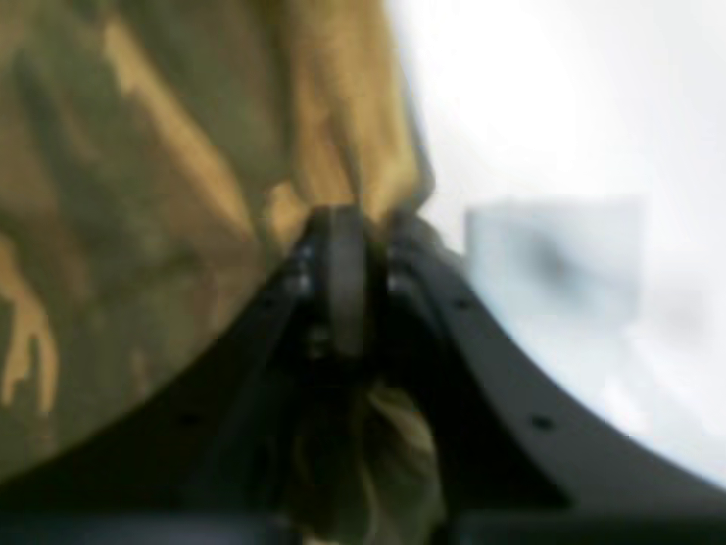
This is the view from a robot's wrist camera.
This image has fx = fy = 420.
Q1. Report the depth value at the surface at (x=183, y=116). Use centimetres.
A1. 11.6 cm

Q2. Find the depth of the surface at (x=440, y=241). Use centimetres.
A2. 11.2 cm

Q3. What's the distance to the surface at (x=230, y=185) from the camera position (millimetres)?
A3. 118 mm

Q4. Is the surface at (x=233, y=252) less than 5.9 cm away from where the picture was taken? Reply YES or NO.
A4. NO

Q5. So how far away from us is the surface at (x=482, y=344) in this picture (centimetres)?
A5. 7.1 cm

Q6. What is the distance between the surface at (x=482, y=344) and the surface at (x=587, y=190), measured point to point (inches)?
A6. 2.2 in

